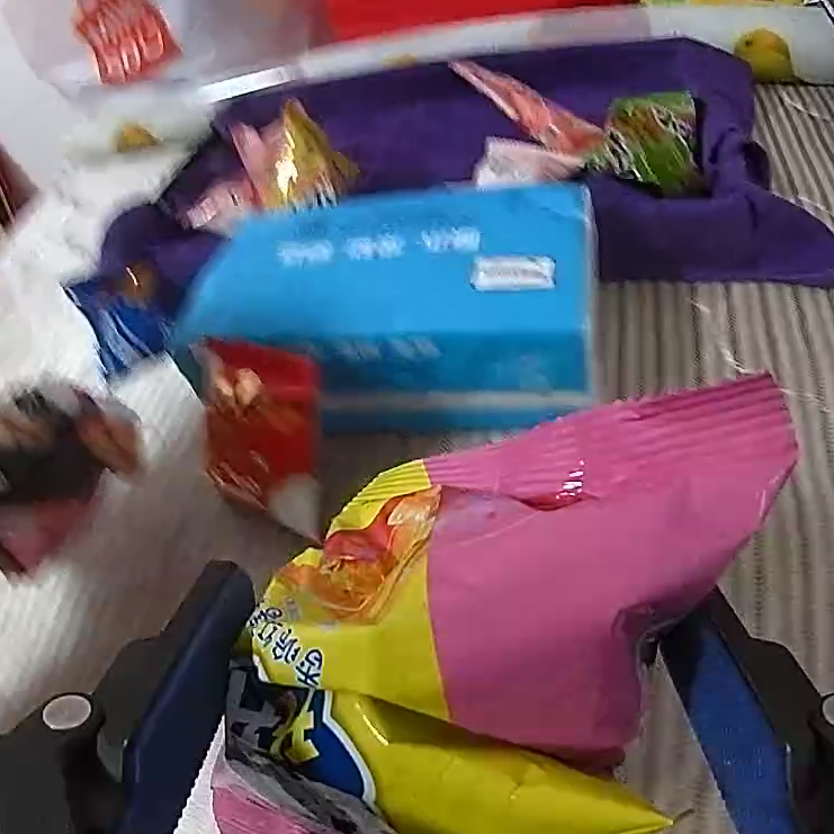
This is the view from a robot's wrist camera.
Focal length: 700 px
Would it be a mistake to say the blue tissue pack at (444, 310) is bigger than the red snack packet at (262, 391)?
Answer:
No
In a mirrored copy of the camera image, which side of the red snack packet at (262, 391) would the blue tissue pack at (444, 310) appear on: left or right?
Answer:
Left
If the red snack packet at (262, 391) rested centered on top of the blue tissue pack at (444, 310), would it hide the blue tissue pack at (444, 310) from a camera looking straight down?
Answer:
No
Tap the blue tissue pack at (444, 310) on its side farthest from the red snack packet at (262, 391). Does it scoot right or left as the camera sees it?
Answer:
Left
